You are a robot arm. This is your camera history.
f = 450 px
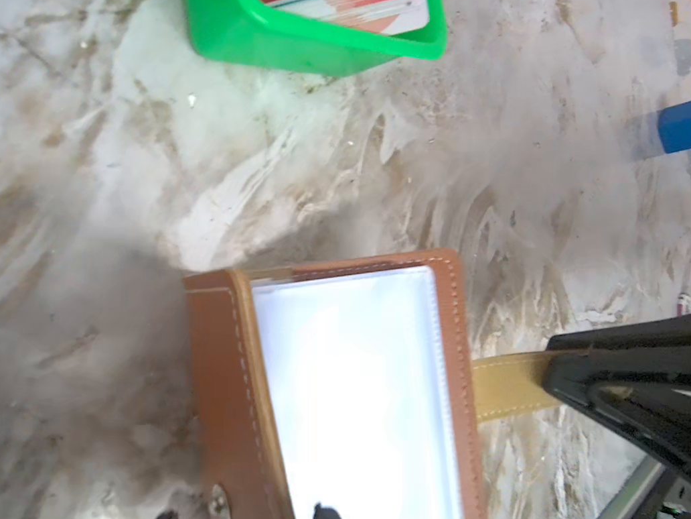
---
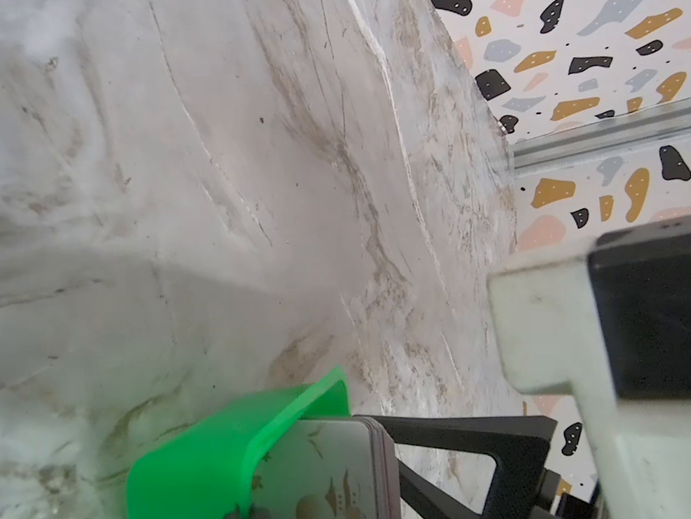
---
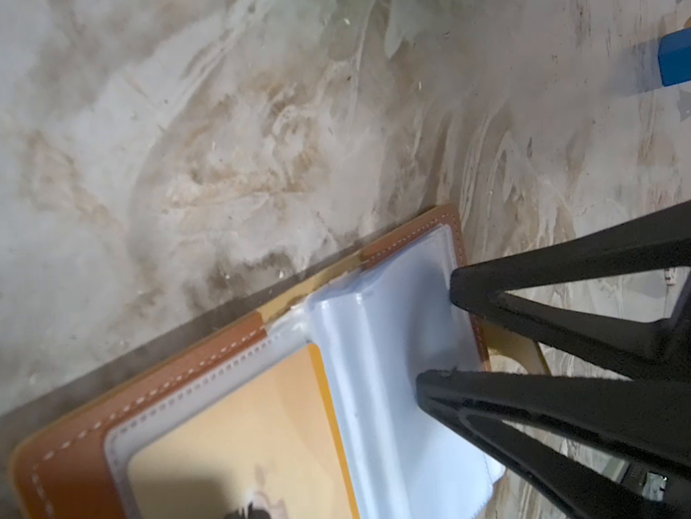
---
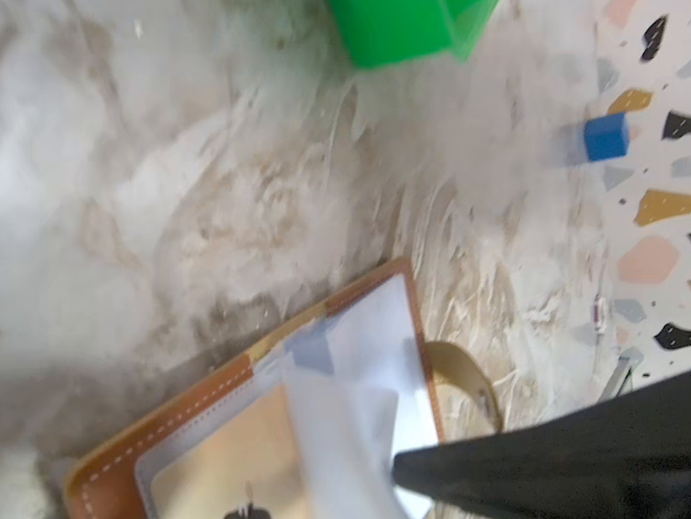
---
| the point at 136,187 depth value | 10.8 centimeters. |
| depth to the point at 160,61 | 11.6 centimeters. |
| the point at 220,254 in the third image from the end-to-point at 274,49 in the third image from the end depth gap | 4.7 centimeters. |
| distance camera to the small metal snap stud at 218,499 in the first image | 12.2 centimeters. |
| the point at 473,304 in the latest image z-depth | 27.8 centimeters. |
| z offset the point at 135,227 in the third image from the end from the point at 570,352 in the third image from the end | 3.3 centimeters. |
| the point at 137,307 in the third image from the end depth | 13.7 centimeters. |
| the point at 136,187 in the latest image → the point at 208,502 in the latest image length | 7.9 centimeters. |
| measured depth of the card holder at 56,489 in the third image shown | 6.8 centimeters. |
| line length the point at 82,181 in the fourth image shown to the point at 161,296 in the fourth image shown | 3.4 centimeters. |
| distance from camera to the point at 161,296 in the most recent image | 11.2 centimeters. |
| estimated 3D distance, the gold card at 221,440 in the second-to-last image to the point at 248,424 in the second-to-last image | 0.7 centimeters. |
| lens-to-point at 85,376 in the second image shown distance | 11.9 centimeters. |
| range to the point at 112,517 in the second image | 12.1 centimeters. |
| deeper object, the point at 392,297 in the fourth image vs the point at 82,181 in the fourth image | The point at 392,297 in the fourth image. |
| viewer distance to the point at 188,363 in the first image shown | 13.8 centimeters. |
